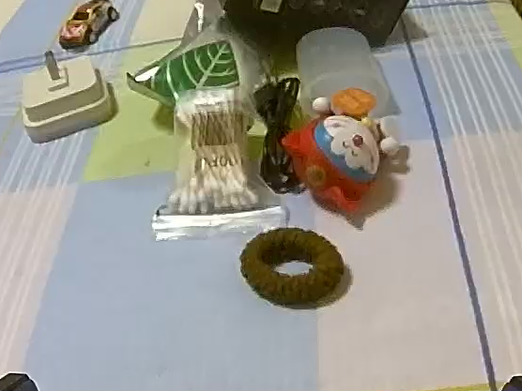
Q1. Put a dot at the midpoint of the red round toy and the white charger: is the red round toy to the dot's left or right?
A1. right

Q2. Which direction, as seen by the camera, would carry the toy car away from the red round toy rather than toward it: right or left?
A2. left

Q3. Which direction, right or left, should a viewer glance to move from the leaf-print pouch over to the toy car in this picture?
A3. left

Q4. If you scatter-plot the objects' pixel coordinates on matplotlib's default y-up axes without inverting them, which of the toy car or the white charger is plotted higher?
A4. the white charger

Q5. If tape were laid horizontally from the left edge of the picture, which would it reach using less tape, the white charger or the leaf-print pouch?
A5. the white charger

